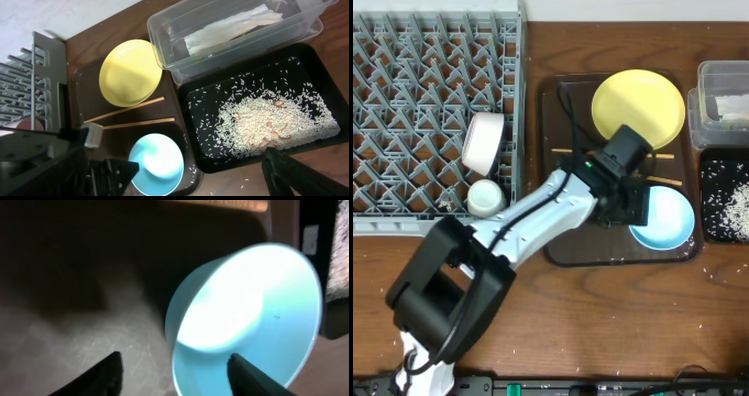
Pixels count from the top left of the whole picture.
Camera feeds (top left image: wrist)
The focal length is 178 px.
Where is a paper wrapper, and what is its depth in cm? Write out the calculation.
Pixel: (234, 30)
Opposite edges: (186, 46), (272, 11)
Apparent size = √((272 − 186)² + (46 − 11)²) = 93 px
Actual size ≈ 20.1 cm
Distance from the camera = focal length × actual size ÷ apparent size = 178 × 20.1 ÷ 93 = 38.5 cm
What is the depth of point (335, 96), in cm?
30.4
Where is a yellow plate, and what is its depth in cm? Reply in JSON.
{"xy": [130, 73], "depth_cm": 47.8}
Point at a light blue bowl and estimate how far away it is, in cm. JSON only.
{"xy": [158, 162], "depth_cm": 38.8}
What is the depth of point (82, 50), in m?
0.56
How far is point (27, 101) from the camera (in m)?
0.51
